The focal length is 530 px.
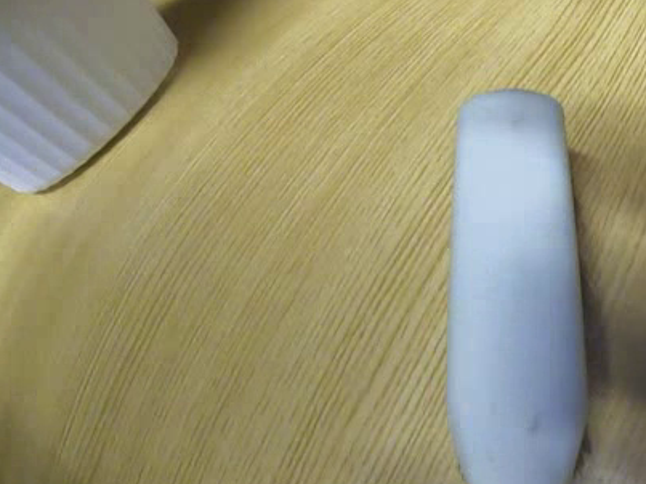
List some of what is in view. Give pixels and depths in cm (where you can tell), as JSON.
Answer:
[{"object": "counter", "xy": [194, 371], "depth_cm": 21.2}, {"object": "garbage bin", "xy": [28, 58]}]

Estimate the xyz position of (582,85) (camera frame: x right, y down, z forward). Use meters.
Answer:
(0.108, -0.087, 0.203)

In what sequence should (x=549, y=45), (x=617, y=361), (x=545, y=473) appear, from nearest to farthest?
(x=545, y=473) → (x=617, y=361) → (x=549, y=45)

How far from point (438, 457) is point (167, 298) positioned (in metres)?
0.15

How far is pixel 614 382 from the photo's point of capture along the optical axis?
0.457 ft

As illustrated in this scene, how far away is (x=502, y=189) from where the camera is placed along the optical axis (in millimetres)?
133

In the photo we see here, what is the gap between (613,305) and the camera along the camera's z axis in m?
0.15

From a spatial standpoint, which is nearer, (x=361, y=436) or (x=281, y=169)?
(x=361, y=436)

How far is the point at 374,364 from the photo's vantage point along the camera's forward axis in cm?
17.9

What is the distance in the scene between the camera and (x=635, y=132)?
18.1 centimetres

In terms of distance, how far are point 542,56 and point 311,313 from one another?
0.17m

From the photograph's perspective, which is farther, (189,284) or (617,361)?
(189,284)

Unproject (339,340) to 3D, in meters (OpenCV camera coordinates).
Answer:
(0.006, 0.041, 0.190)

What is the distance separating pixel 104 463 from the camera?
21.8cm

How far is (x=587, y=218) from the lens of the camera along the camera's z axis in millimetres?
172

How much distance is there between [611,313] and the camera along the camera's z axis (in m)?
0.15

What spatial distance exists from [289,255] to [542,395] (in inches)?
5.41

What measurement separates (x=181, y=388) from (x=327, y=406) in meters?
0.07
